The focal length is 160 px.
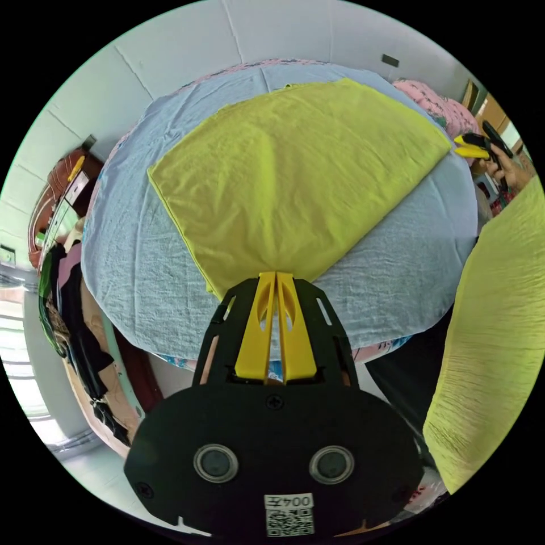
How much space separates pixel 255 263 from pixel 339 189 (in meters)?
0.165

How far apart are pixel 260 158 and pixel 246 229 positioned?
0.138 m

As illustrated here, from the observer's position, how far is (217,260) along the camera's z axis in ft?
0.633

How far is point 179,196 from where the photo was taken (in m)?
0.224

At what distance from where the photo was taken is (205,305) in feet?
0.712

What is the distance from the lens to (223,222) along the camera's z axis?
0.690 feet

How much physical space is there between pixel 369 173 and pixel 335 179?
67mm

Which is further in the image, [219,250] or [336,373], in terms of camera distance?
[219,250]

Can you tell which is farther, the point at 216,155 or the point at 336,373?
the point at 216,155

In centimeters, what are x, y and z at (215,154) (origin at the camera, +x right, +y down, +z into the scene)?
(-11.2, -23.4, 23.9)

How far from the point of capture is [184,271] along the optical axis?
228mm

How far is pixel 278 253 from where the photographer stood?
0.201m

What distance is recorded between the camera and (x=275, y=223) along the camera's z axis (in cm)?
20.7

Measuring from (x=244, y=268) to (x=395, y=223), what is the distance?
23.7 centimetres

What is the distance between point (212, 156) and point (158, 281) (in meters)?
0.249

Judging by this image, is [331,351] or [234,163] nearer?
[331,351]

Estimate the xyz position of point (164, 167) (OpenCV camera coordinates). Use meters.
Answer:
(-0.234, -0.234, 0.243)

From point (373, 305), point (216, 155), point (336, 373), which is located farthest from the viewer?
point (216, 155)

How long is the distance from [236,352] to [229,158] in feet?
1.003

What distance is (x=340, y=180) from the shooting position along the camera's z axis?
0.209m

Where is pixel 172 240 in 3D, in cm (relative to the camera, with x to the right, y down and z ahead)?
(-17.4, -6.3, 23.7)

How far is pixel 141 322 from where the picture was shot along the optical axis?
0.225m

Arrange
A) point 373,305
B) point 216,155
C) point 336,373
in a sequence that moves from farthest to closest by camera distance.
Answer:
point 216,155
point 373,305
point 336,373
